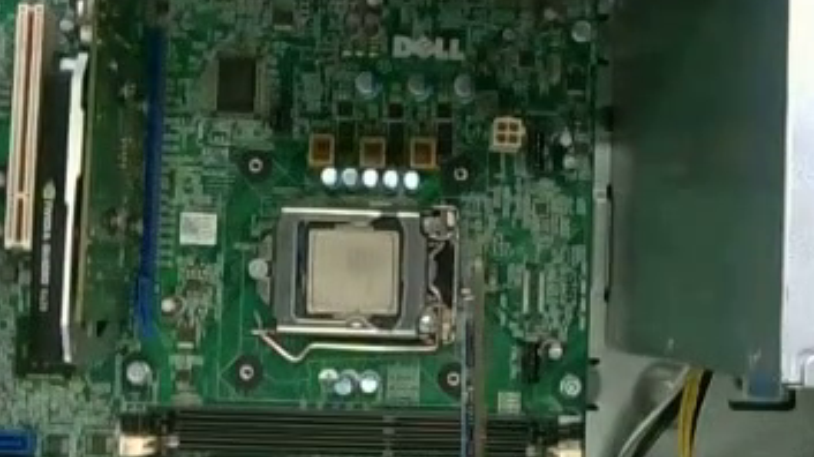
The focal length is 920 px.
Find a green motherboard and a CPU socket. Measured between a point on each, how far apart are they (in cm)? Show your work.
Green motherboard: pixel (213, 361), depth ≈ 33.2 cm
CPU socket: pixel (356, 273), depth ≈ 33.0 cm
Difference in the image plane ≈ 6.1 cm
Depth difference = 33.2 − 33.0 = 0.2 cm
Distance = √(difference in the image plane² + depth difference²) = √(6.1² + 0.2²) = 6.1 cm
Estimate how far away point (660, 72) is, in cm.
29.2
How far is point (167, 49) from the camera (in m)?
0.33
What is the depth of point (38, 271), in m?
0.26
